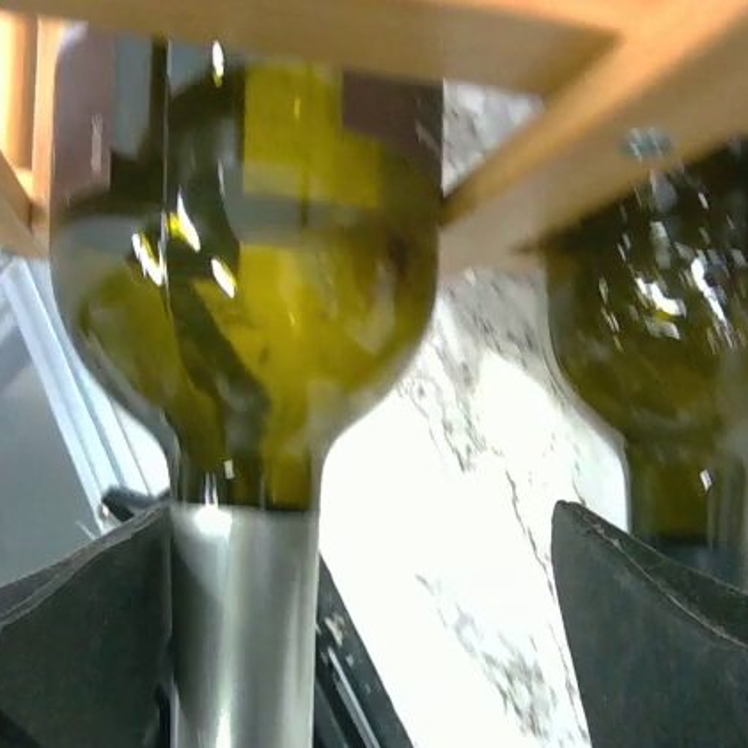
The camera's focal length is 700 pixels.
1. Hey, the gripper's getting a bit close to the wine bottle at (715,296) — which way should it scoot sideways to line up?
Right
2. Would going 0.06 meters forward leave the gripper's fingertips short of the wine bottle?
No
